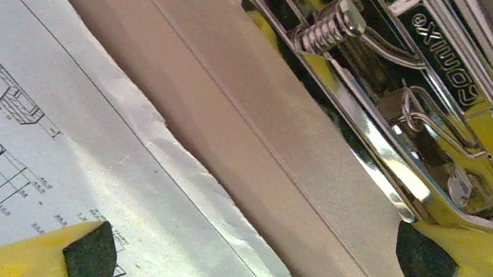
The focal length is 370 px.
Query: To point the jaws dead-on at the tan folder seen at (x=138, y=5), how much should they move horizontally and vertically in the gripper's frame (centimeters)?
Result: Left: 2.9 cm / up: 5.4 cm.
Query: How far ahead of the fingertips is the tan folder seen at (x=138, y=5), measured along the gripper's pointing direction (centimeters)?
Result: 2.0 cm.
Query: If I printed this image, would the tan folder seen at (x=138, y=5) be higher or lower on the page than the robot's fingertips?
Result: Higher.
